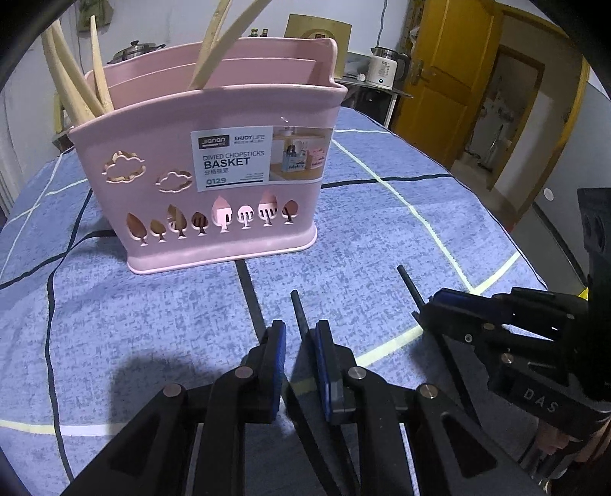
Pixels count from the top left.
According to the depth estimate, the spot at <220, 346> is 116 millimetres from the camera.
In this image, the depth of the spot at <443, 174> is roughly 287 millimetres.
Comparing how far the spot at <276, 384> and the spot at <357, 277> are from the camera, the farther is the spot at <357, 277>.
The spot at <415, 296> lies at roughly 152 millimetres from the camera.
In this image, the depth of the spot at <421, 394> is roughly 63 millimetres.
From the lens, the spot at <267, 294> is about 139 millimetres away.
